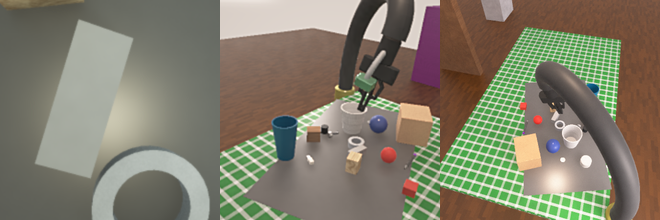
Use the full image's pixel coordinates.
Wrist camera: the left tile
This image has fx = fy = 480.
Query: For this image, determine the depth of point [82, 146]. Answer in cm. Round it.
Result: 19 centimetres.
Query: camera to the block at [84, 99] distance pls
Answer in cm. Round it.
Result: 19 centimetres.
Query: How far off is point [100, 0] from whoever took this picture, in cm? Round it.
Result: 21 centimetres.
